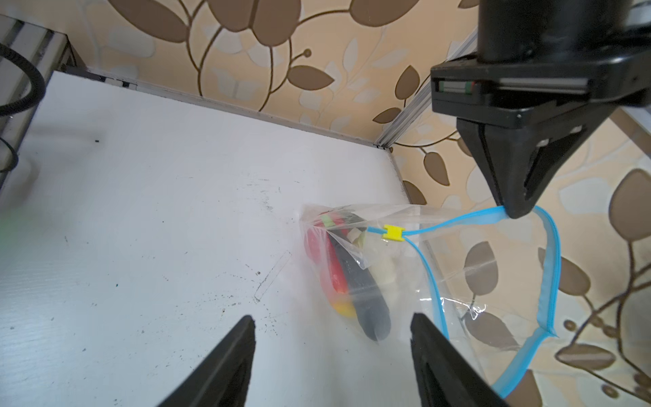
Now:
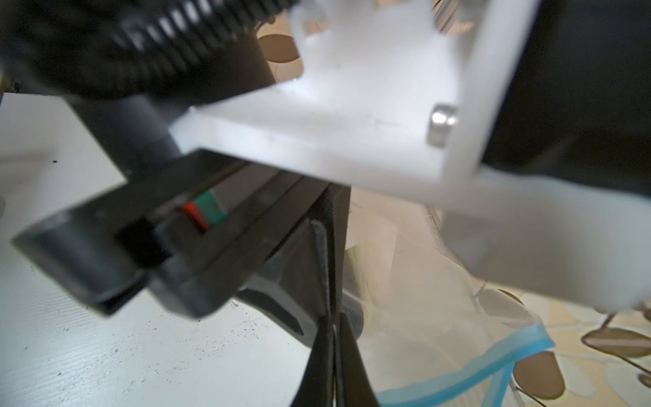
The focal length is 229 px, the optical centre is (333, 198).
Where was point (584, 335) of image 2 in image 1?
[557, 352]
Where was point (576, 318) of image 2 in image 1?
[551, 338]
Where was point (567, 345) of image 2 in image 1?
[544, 362]
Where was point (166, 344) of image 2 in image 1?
[194, 329]
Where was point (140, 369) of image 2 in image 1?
[168, 351]
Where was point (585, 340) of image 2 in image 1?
[558, 356]
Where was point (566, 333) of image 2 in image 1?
[542, 351]
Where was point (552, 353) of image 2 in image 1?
[531, 371]
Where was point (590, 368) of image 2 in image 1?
[563, 383]
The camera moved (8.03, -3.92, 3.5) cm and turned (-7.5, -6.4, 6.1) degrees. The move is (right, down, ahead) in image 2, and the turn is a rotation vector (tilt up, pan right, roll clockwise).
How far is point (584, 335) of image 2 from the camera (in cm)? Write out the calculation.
In image 1: (557, 352)
Lens distortion: small, but non-square pixels can throw off triangulation
Depth by eye ≈ 35.8 cm
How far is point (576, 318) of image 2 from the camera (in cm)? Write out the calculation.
In image 1: (551, 338)
Lens distortion: small, but non-square pixels can throw off triangulation
Depth by eye ≈ 36.5 cm
